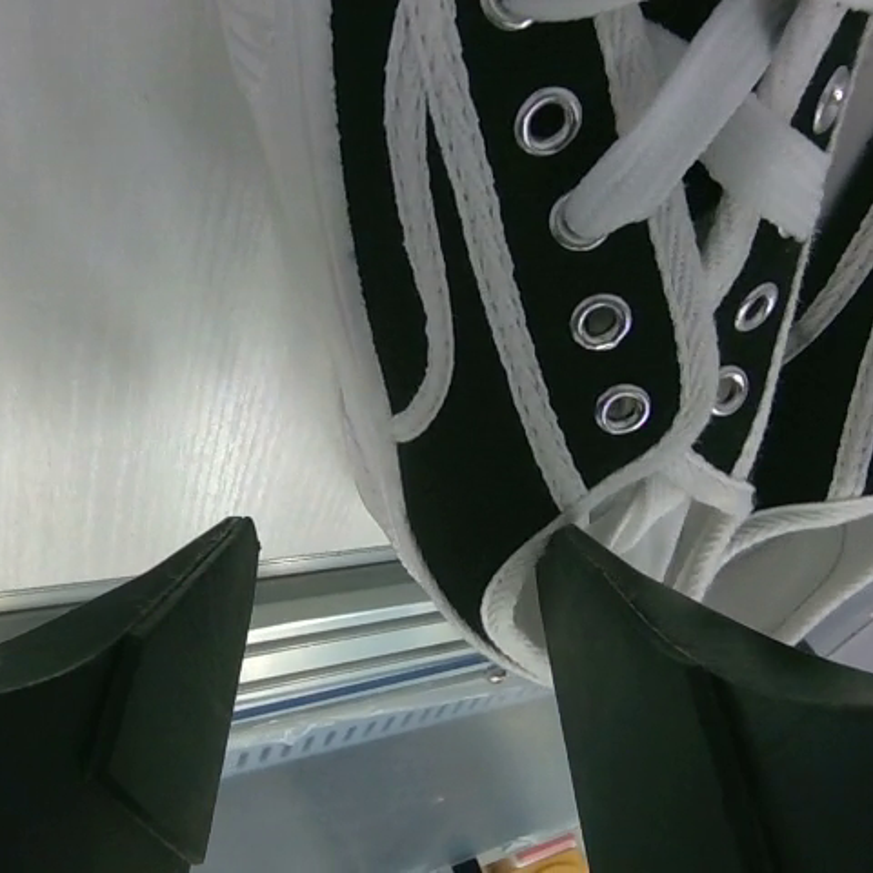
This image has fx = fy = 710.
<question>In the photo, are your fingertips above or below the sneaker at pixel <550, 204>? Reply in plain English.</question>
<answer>The fingertips appear below the sneaker at pixel <550, 204> in the photo.</answer>
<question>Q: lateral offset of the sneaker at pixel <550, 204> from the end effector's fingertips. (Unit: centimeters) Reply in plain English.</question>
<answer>Best guess: 2.1 cm to the right.</answer>
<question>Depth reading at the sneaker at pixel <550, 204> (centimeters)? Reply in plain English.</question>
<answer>9.7 cm from the camera.</answer>
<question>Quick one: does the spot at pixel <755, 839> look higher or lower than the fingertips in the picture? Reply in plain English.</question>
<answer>In the picture, the spot at pixel <755, 839> appears lower than the fingertips.</answer>
